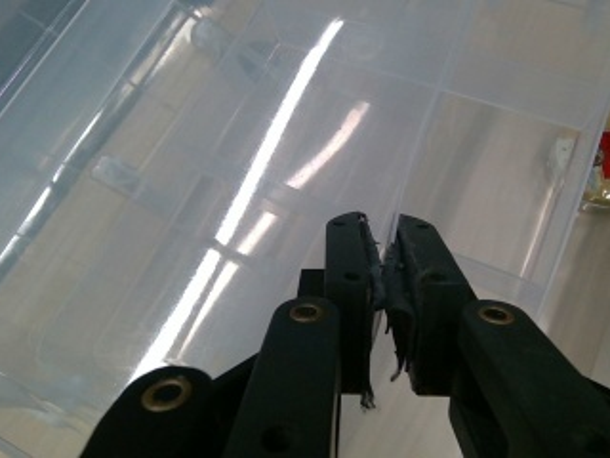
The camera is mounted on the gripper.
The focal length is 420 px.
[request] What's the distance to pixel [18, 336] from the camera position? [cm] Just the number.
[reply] 29.9
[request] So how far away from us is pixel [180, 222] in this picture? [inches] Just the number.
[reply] 11.9
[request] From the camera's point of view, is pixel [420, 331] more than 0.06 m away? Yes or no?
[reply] Yes.
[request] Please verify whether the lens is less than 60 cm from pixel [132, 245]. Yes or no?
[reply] Yes.
